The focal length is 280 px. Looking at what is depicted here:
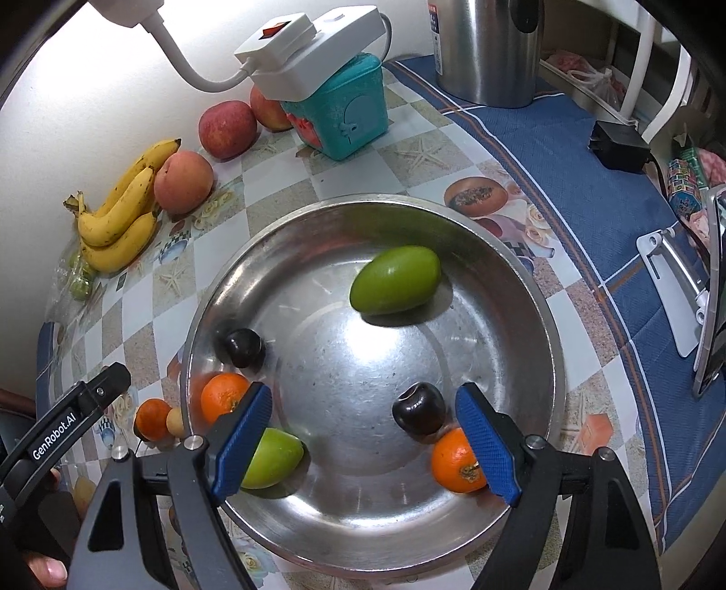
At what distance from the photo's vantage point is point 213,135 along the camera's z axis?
0.233 meters

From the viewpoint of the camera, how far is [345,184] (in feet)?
0.717

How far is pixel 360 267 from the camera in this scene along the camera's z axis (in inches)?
7.42

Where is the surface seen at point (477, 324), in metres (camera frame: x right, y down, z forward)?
(0.071, 0.007, 0.160)

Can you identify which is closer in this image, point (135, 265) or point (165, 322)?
point (165, 322)

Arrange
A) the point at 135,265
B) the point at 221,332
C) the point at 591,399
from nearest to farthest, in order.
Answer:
1. the point at 591,399
2. the point at 221,332
3. the point at 135,265

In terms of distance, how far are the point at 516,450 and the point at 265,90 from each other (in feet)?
0.807

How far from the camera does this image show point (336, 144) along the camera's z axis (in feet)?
0.681

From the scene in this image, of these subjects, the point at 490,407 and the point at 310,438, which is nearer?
the point at 490,407

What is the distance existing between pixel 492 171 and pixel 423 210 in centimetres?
9.6

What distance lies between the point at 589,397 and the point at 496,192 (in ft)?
0.538

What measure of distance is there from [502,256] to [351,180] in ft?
0.468

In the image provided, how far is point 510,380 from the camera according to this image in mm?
142

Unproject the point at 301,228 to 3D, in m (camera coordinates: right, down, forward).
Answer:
(-0.040, -0.057, 0.179)

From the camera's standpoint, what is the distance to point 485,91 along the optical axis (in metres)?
0.209

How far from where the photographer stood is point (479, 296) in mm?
160

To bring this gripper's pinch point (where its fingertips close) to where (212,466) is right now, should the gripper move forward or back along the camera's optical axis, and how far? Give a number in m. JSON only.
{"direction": "back", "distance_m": 0.067}

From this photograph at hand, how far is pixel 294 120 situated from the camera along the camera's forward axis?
20.5cm

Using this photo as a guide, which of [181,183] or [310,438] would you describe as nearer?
[310,438]

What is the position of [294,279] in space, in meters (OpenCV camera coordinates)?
(-0.048, -0.023, 0.195)

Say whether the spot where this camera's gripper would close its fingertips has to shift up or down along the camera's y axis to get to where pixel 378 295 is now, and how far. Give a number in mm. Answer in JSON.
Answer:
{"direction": "up", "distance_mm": 46}

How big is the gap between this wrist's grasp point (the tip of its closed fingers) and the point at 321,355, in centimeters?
5.7

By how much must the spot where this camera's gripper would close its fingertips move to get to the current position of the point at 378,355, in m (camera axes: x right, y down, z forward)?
(0.009, -0.010, 0.042)

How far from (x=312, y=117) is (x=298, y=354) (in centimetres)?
18.2

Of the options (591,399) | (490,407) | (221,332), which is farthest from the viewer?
(221,332)

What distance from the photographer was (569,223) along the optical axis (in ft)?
0.543

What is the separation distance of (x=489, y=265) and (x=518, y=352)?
0.173 feet
